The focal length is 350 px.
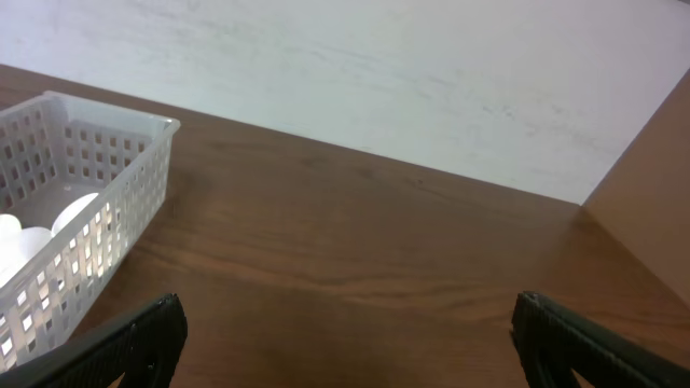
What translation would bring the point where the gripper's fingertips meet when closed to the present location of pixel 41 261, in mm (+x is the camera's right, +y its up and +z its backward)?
(-157, -1, -86)

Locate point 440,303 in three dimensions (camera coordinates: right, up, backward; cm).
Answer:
(10.1, -11.3, -35.6)

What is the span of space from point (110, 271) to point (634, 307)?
58.8 cm

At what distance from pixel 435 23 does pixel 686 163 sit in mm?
450

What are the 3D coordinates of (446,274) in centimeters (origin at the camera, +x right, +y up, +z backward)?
(12.0, -9.3, -39.9)

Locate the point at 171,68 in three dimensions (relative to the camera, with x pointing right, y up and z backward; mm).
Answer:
(-270, 197, -553)

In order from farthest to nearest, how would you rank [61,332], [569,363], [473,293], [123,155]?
[473,293]
[123,155]
[61,332]
[569,363]

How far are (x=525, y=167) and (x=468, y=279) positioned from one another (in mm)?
361

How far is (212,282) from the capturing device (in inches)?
11.92

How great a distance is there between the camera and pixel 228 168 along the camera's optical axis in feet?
1.53

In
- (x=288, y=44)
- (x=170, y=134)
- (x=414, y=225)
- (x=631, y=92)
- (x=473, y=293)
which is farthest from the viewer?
(x=631, y=92)

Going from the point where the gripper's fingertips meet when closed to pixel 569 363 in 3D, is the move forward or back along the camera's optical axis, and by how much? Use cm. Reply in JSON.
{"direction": "back", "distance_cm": 2.1}

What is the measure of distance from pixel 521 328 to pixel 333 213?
352mm

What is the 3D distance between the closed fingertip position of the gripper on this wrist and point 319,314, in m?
0.22

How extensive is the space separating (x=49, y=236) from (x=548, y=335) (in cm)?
34.9

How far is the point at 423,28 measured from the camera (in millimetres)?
530

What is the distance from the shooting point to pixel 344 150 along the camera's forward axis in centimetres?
61.4

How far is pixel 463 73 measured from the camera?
566 mm

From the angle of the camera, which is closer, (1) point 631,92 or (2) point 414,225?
(2) point 414,225

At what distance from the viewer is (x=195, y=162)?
0.46 meters

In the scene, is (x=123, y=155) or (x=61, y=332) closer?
(x=61, y=332)

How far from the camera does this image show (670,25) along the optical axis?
0.54m

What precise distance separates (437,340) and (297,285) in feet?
0.45

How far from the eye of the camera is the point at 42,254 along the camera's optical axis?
0.599 feet

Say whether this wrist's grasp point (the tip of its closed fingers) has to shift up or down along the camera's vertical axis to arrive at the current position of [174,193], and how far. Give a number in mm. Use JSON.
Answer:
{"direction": "up", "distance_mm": 34}

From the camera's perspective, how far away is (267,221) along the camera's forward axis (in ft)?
1.29

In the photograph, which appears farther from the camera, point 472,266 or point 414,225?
point 414,225
